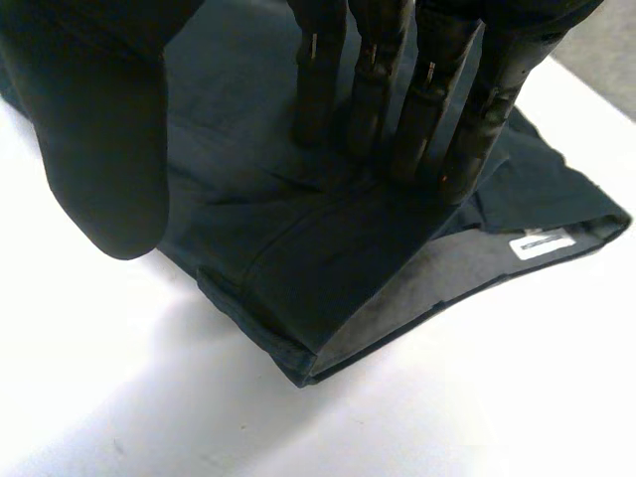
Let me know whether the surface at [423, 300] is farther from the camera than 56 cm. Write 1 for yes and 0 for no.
0
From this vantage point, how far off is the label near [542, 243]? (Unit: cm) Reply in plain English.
In camera coordinates, the label near [542, 243] has a depth of 29.7 cm.
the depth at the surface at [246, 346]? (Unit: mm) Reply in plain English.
The estimated depth of the surface at [246, 346] from the camera is 177 mm.
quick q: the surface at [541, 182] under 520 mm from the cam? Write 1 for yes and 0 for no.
1
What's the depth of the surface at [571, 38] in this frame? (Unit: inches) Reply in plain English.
The surface at [571, 38] is at a depth of 24.9 in.
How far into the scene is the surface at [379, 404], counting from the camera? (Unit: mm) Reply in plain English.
Relative to the camera, the surface at [379, 404] sits at a depth of 184 mm.
